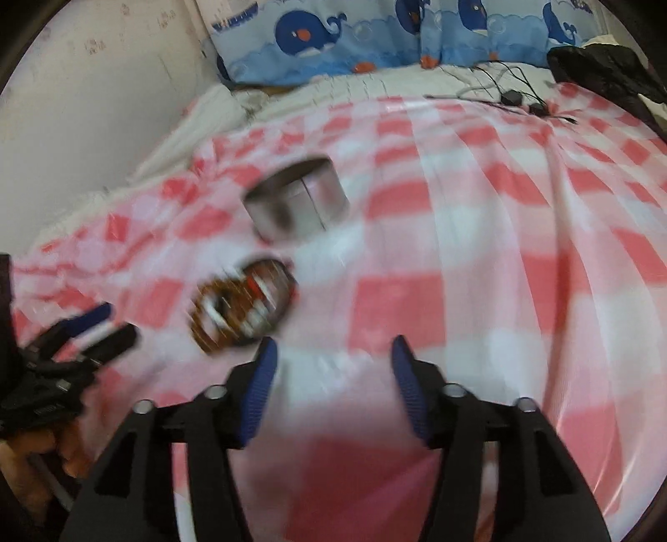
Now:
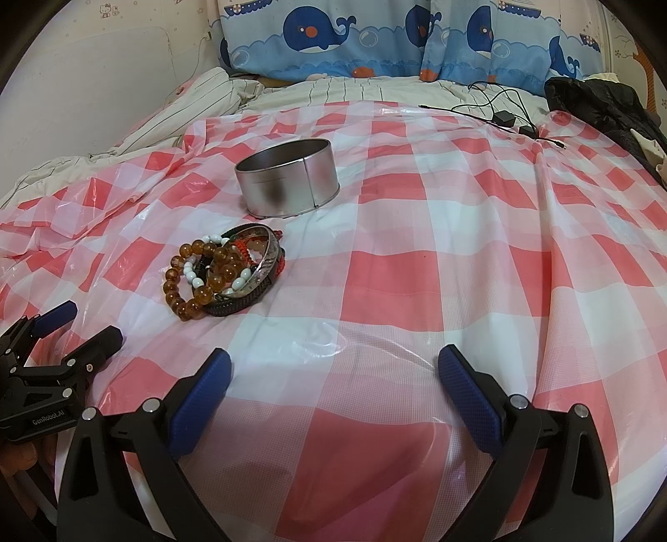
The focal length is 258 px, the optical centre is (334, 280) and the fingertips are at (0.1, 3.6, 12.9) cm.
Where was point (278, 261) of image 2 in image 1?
[289, 293]
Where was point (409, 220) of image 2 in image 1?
[415, 234]
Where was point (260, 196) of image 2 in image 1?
[269, 223]
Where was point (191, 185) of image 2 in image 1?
[205, 214]
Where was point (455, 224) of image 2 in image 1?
[463, 234]
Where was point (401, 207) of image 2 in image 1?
[407, 220]
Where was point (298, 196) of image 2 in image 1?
[305, 219]
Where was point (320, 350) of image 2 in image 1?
[330, 377]
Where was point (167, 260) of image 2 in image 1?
[189, 297]
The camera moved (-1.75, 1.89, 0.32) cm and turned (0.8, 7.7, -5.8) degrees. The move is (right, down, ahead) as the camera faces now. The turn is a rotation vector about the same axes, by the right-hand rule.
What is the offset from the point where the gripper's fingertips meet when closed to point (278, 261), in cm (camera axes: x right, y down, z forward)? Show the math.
In image 1: (289, 293)
Lens distortion: small
With the camera's turn undone = (289, 293) rotated by (-0.8, -7.7, 5.8) degrees = (251, 291)
Shift in y = 291 - 261 = 30 px
Pixels from centre = 291 - 280 = 11 px
Depth = (focal length * move down - pixels from centre * move ahead) / shift = (258 * 1.89 - 11 * 0.32) / 30 = (487.62 - 3.52) / 30 = 484.1 / 30 = 16.1 cm
Right of the camera = (x - centre x) * depth / focal length = (278 - 334) * 16.1 / 258 = -3.5 cm
Down from the camera = (y - centre y) * depth / focal length = (261 - 280) * 16.1 / 258 = -1.2 cm
Offset = (right, down, depth) - fingertips = (-3.5, -1.2, 16.1) - (0.1, 3.6, 12.9) = (-3.6, -4.8, 3.2) cm
Between the fingers? no
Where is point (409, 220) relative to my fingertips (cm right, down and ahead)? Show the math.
In image 1: (415, 234)
Lens distortion: small
With the camera's turn undone = (415, 234) rotated by (-0.8, -7.7, 5.8) degrees = (382, 246)
Shift in x = 382 - 409 = -27 px
Pixels from centre = 382 - 334 = 48 px
Depth = (focal length * move right - pixels from centre * move ahead) / shift = (258 * (-1.75) - 48 * 0.32) / (-27) = (-451.5 - 15.36) / (-27) = -466.86 / (-27) = 17.3 cm
Right of the camera: about 5.3 cm
Down from the camera: about -4.2 cm
Offset = (right, down, depth) - fingertips = (5.3, -4.2, 17.3) - (0.1, 3.6, 12.9) = (5.2, -7.8, 4.4) cm
Between the fingers? no
